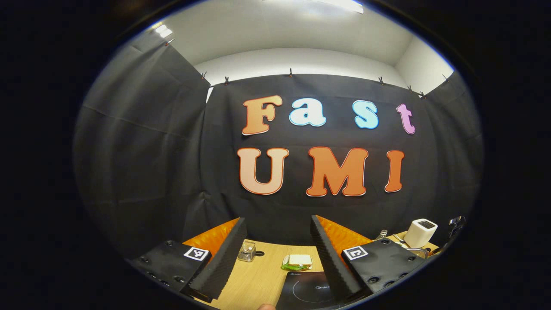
Say the depth of the spot at pixel (336, 214).
(A) 411 mm (B) 706 mm
(B) 706 mm
Checking: how far is the spot at pixel (250, 201) from my camera right now?
(A) 476 mm (B) 824 mm (C) 275 mm (D) 1425 mm
(B) 824 mm
Can you tell how far the spot at pixel (267, 140) is from the camera?
(A) 882 mm (B) 3332 mm (C) 1714 mm
(A) 882 mm
distance from camera to the spot at pixel (304, 78)?
(A) 1001 mm (B) 547 mm (C) 1832 mm
(A) 1001 mm
is the spot at pixel (249, 77) more distant from the lens than the spot at pixel (229, 206)
(A) No (B) Yes
(B) Yes
Work out how far the spot at pixel (378, 183) is from the camera's viewpoint.
(A) 689 mm (B) 317 mm (C) 146 mm (D) 67 mm
(A) 689 mm
